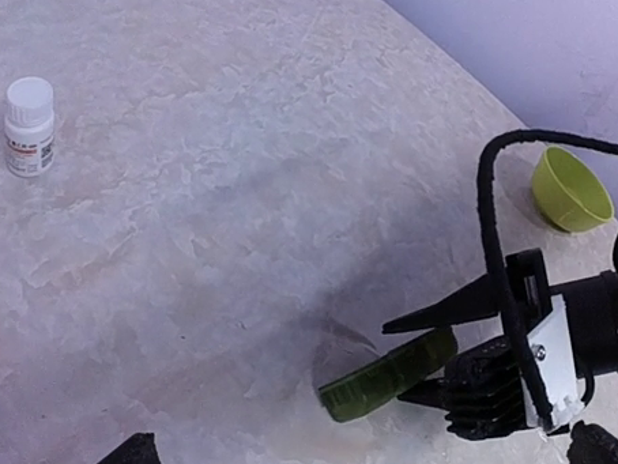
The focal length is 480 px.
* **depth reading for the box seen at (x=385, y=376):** 26.4 cm
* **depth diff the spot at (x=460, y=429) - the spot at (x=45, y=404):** -3.6 cm
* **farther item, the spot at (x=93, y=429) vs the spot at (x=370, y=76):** the spot at (x=370, y=76)
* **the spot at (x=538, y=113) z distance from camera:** 69.4 cm
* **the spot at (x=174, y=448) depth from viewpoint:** 22.1 cm
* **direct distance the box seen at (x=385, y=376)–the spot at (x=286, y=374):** 5.7 cm
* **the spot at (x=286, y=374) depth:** 27.1 cm
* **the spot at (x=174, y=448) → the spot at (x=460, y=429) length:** 14.1 cm
